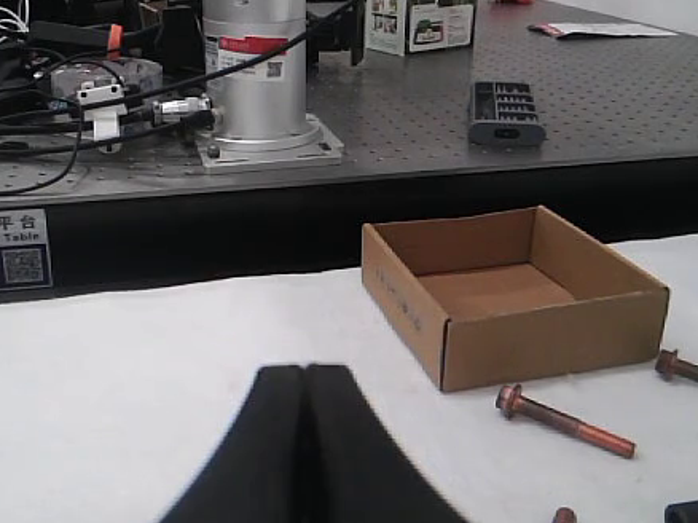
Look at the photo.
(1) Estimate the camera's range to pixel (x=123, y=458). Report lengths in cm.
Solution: 42.6
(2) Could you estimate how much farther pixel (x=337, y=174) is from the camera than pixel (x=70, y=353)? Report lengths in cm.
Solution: 14.8
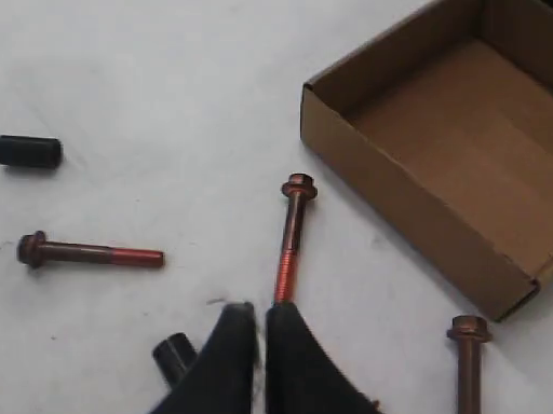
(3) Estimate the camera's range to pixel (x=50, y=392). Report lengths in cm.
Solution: 23.6
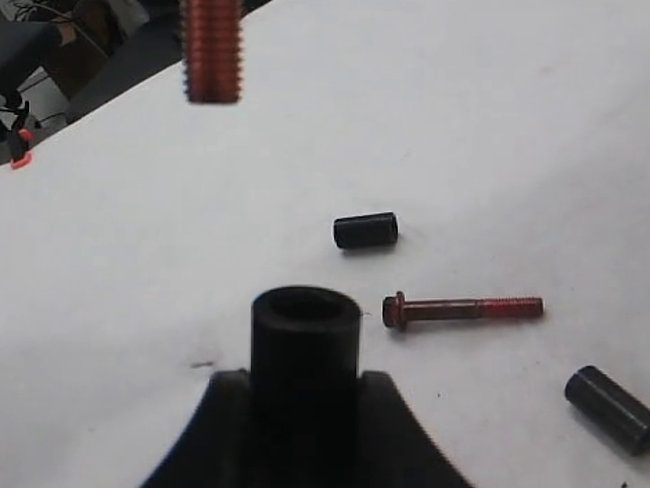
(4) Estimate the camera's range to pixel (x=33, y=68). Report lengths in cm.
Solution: 164.2
